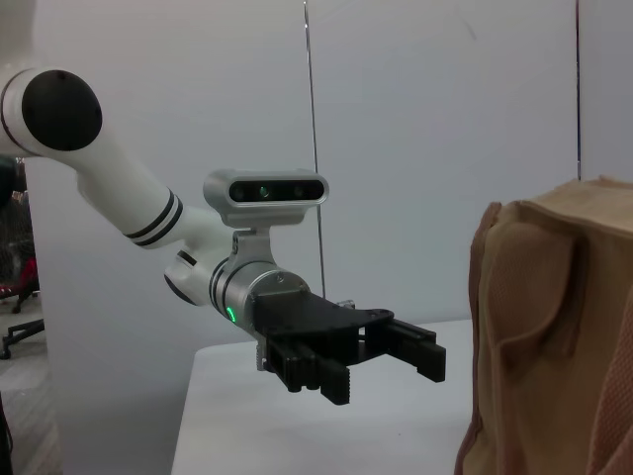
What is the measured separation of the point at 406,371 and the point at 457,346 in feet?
0.375

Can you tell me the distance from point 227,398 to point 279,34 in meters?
0.488

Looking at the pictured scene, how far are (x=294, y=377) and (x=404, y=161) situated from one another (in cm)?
57.1

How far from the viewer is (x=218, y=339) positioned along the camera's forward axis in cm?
86.7

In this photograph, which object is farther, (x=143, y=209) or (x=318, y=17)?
(x=318, y=17)

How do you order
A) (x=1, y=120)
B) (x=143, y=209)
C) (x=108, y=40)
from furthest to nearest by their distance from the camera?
(x=108, y=40) > (x=143, y=209) > (x=1, y=120)

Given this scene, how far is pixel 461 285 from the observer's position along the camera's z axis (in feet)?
2.958

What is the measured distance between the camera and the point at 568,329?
1.019 ft

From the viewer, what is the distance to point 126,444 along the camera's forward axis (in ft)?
2.861

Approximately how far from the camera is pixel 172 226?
20.75 inches

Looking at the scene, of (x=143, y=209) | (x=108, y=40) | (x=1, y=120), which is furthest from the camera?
(x=108, y=40)

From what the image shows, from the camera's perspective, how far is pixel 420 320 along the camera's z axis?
0.901 meters

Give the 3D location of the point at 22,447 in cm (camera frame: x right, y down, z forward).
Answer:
(-83.4, 57.8, 167.5)

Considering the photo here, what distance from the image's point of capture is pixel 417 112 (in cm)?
86.1

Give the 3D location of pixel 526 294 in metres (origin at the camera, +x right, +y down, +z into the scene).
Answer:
(0.106, 0.029, 0.315)

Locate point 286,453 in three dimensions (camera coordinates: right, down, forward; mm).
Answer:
(-31, 179, 503)

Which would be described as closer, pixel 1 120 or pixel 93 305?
pixel 1 120

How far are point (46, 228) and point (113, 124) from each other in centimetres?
16.7

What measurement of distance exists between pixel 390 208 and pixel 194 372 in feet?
1.179

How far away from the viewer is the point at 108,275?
2.739 ft

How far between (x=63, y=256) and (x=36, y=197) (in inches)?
3.42

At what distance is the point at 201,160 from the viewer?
83.1cm
